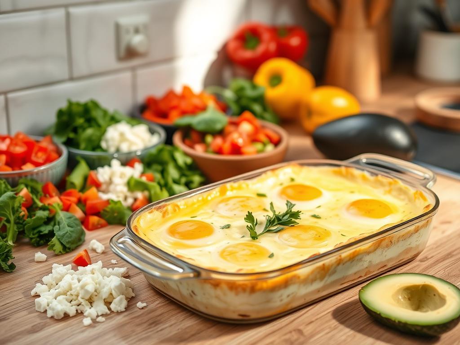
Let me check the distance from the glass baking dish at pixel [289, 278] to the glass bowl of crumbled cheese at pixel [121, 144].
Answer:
39 centimetres
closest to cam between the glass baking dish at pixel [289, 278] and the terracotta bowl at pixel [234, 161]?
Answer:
The glass baking dish
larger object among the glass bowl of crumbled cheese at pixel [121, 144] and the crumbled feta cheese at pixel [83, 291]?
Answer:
The glass bowl of crumbled cheese
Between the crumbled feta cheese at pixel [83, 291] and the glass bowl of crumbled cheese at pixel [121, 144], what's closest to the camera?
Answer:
The crumbled feta cheese
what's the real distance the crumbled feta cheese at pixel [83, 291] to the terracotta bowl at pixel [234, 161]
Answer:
34 centimetres
